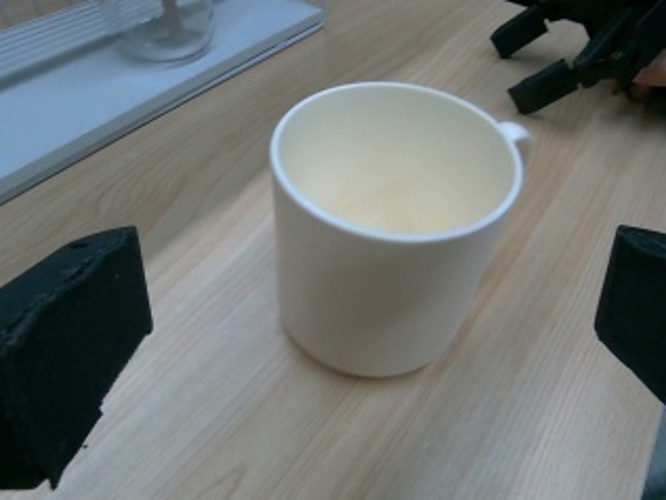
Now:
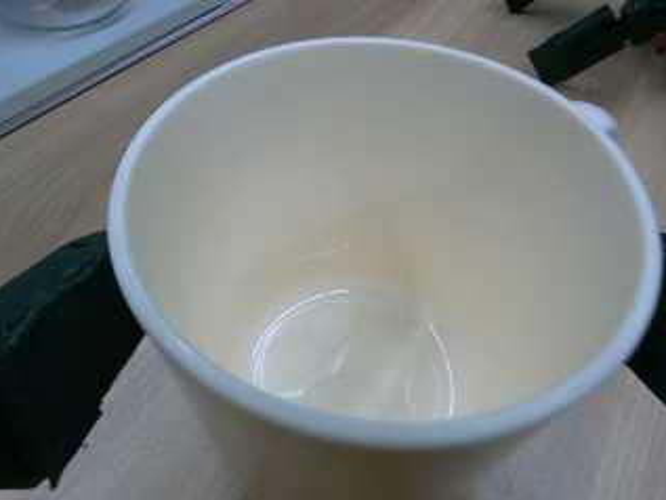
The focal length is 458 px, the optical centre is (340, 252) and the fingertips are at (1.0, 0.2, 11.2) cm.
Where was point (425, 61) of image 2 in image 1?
[420, 95]
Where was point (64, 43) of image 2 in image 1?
[166, 71]
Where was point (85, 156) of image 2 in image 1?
[183, 150]
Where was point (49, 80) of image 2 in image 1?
[153, 100]
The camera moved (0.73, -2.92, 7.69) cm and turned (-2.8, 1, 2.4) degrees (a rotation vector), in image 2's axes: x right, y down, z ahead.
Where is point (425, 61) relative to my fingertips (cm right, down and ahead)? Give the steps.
In image 1: (420, 95)
Lens distortion: small
Without the rotation = (420, 95) rotated by (2.8, -1, -2.4) degrees = (406, 67)
Parallax in x = 406 − 425 = -19 px
Pixels from centre = 406 − 340 = 66 px
Depth = (focal length × move right − pixels from centre × move ahead) ÷ parallax = (458 × 0.73 − 66 × 7.69) ÷ (-19) = (334.34 − 507.54) ÷ (-19) = -173.2 ÷ (-19) = 9.1 cm
Right of the camera = (x − centre x) × depth ÷ focal length = (425 − 340) × 9.1 ÷ 458 = 1.7 cm
Down from the camera = (y − centre y) × depth ÷ focal length = (61 − 252) × 9.1 ÷ 458 = -3.8 cm
Offset = (right, down, depth) − fingertips = (1.7, -3.8, 9.1) − (1.0, 0.2, 11.2) = (0.7, -4.0, -2.1) cm
Would the fingertips close on that exact spot? no
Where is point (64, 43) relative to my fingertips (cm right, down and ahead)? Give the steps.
In image 1: (166, 71)
Lens distortion: small
Without the rotation = (166, 71) rotated by (2.8, -1, -2.4) degrees = (145, 51)
Parallax in x = 145 − 64 = 81 px
Pixels from centre = 145 − 340 = -195 px
Depth = (focal length × move right − pixels from centre × move ahead) ÷ parallax = (458 × 0.73 − (-195) × 7.69) ÷ 81 = (334.34 − (-1499.55)) ÷ 81 = 1833.89 ÷ 81 = 22.6 cm
Right of the camera ≈ -13.8 cm
Down from the camera ≈ -10.5 cm
Offset = (right, down, depth) − fingertips = (-13.8, -10.5, 22.6) − (1.0, 0.2, 11.2) = (-14.8, -10.7, 11.4) cm
Would the fingertips close on that exact spot? no
